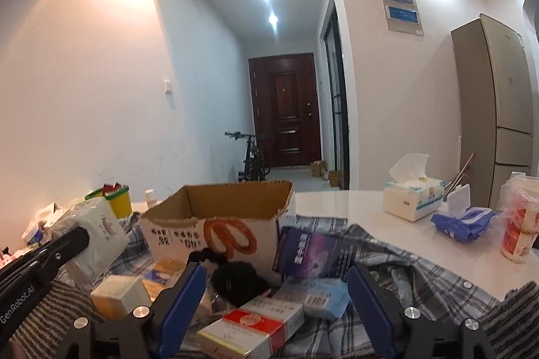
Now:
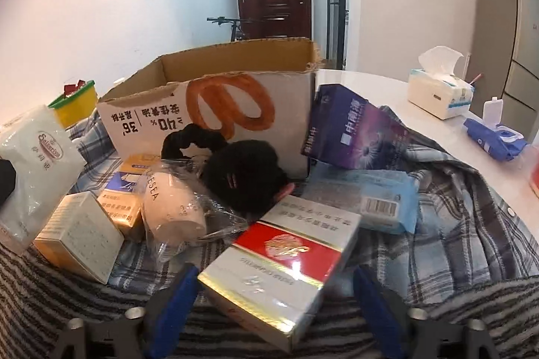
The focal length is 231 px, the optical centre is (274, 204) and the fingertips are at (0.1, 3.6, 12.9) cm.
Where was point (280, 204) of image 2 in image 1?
[253, 300]
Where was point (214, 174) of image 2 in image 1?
[218, 280]
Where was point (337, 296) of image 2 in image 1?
[287, 353]
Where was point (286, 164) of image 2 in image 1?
[266, 276]
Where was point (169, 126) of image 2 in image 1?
[192, 245]
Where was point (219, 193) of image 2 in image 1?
[220, 291]
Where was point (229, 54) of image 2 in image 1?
[232, 195]
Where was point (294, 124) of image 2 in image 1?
[268, 250]
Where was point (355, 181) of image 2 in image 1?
[306, 285]
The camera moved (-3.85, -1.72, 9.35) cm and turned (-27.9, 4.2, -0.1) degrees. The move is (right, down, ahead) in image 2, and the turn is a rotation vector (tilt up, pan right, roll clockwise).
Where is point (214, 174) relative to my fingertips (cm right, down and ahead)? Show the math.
In image 1: (218, 280)
Lens distortion: too large to triangulate
Depth by eye ≈ 13.8 cm
Right of the camera = (x - centre x) * depth / focal length = (214 - 274) * 13.8 / 231 = -3.6 cm
Down from the camera = (y - centre y) * depth / focal length = (174 - 204) * 13.8 / 231 = -1.8 cm
From the fingertips = (right, down, depth) - fingertips = (-3.6, -1.8, 13.8) - (0.1, 3.6, 12.9) = (-3.7, -5.4, 0.9) cm
Between the fingers? no
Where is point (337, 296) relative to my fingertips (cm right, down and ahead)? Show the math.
In image 1: (287, 353)
Lens distortion: too large to triangulate
Depth by eye ≈ 12.1 cm
Right of the camera ≈ 3.6 cm
Down from the camera ≈ 5.3 cm
From the fingertips = (right, down, depth) - fingertips = (3.6, 5.3, 12.1) - (0.1, 3.6, 12.9) = (3.5, 1.7, -0.8) cm
Between the fingers? maybe
